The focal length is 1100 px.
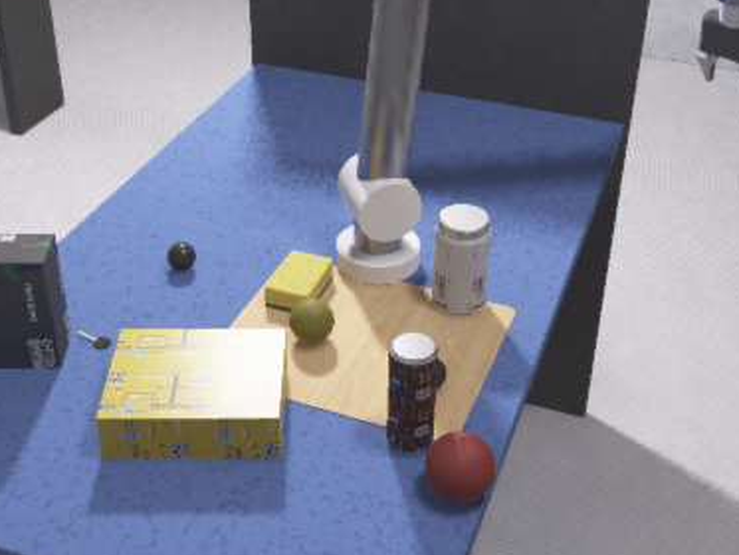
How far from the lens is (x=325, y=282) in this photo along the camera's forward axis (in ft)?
4.884

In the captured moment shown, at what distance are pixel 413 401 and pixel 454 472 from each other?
93 mm

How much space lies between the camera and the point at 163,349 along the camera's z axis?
1.292 meters

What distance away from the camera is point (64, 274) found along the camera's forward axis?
1.520 m

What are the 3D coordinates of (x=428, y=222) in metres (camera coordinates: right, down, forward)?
(0.088, -0.081, 1.642)

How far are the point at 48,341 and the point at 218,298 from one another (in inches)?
9.48

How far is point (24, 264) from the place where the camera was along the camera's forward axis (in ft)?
4.159

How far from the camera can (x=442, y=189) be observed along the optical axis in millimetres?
1724

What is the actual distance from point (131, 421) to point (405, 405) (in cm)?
29.5

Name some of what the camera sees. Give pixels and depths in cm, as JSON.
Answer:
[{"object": "jar", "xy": [460, 260], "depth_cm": 139.6}, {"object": "box", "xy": [16, 300], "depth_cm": 129.6}, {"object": "sponge", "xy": [298, 280], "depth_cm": 145.6}]

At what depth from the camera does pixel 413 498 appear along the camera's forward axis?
1190 mm

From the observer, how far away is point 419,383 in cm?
118.1

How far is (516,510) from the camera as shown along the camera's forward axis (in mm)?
2092

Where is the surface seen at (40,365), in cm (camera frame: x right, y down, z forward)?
(-40.1, 10.7, 135.3)
